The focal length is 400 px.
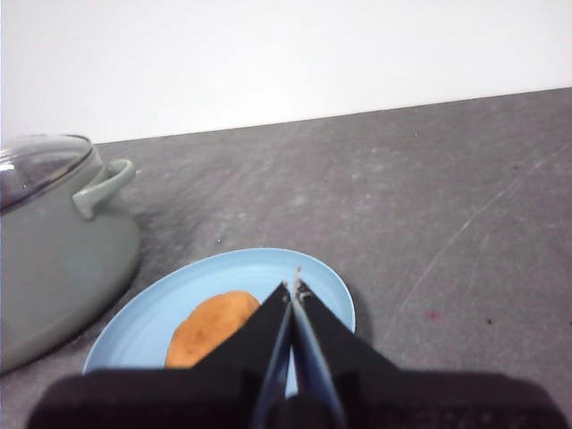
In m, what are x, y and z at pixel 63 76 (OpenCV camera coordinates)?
(-0.498, -0.298, 0.879)

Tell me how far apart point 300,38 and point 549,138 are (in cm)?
43.3

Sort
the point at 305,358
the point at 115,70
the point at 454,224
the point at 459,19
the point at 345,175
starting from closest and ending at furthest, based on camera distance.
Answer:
1. the point at 305,358
2. the point at 454,224
3. the point at 345,175
4. the point at 459,19
5. the point at 115,70

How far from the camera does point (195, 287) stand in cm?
37.0

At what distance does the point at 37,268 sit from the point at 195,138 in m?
0.569

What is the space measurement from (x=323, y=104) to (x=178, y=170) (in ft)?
0.987

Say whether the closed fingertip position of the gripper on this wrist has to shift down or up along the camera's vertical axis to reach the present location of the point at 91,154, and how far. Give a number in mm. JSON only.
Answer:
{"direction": "up", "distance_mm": 80}

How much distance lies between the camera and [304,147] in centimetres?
66.0

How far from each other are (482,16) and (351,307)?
571 millimetres

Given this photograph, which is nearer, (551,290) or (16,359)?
(551,290)

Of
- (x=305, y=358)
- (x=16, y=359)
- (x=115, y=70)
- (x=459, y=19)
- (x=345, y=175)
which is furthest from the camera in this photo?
(x=115, y=70)

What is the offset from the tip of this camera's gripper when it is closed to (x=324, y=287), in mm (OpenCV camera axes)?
(26, 35, 196)

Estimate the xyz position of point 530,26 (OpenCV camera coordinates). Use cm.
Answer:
(36.7, -29.0, 62.4)

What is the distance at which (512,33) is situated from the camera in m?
0.635

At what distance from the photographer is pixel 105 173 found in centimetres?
37.4

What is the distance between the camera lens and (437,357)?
0.880 feet

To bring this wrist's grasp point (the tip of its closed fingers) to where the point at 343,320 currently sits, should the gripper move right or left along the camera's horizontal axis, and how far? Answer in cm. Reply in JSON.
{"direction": "right", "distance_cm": 3.7}

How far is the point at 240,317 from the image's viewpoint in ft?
0.861

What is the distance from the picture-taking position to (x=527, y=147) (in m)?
0.498

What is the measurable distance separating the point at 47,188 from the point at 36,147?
6.57 inches

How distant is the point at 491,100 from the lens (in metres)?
0.673

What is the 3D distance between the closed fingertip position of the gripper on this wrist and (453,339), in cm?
19.1

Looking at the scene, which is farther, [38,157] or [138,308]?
[38,157]

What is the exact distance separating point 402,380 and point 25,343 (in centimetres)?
35.0

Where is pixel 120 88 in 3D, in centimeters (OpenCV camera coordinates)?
(-36.9, -26.8, 86.5)

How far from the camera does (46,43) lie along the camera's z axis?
844 millimetres

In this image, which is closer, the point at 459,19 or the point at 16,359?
the point at 16,359
